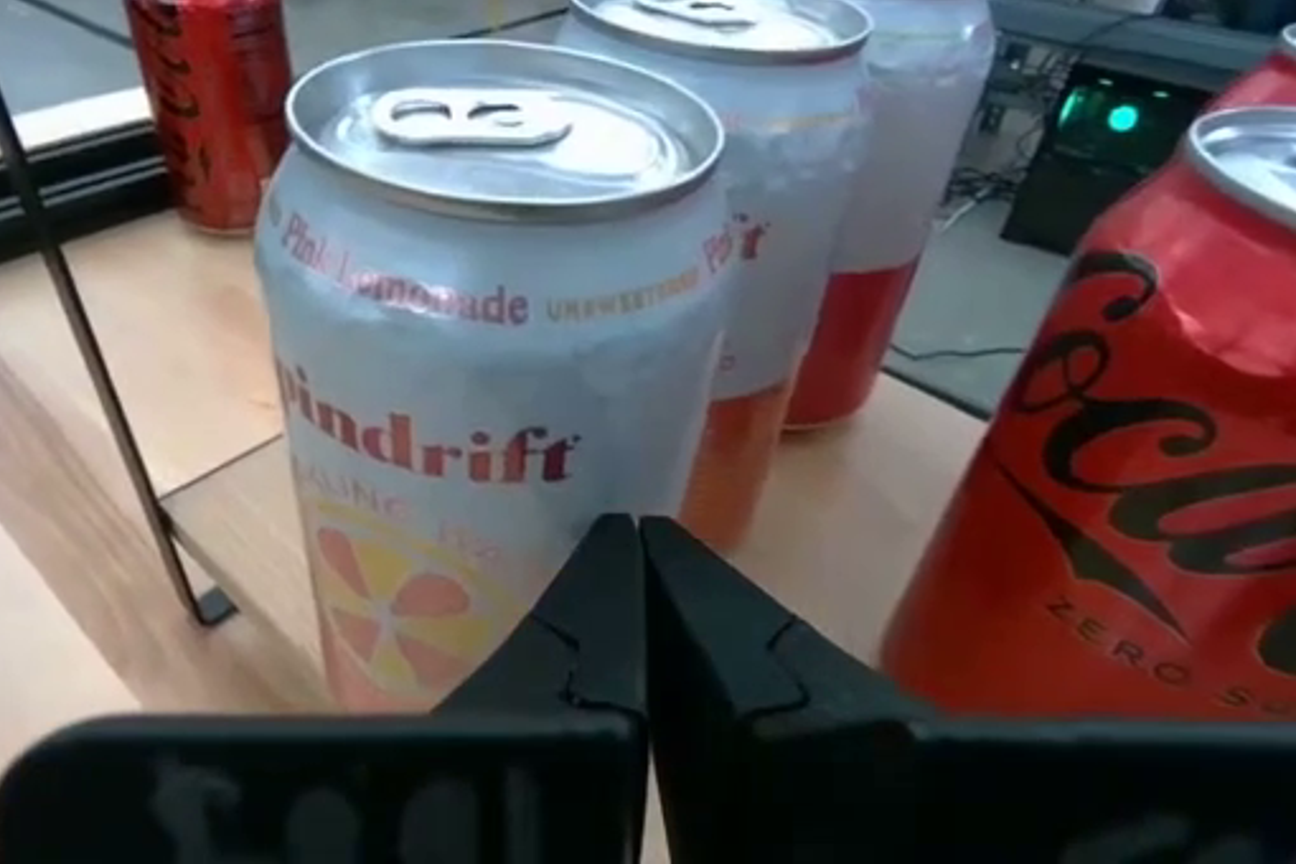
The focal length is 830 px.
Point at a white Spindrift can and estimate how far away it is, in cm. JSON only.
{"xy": [473, 354], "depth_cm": 9.0}
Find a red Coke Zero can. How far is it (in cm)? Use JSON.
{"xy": [1160, 509], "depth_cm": 10.9}
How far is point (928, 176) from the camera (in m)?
0.195
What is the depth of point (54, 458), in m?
0.287
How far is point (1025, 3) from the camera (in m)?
2.182
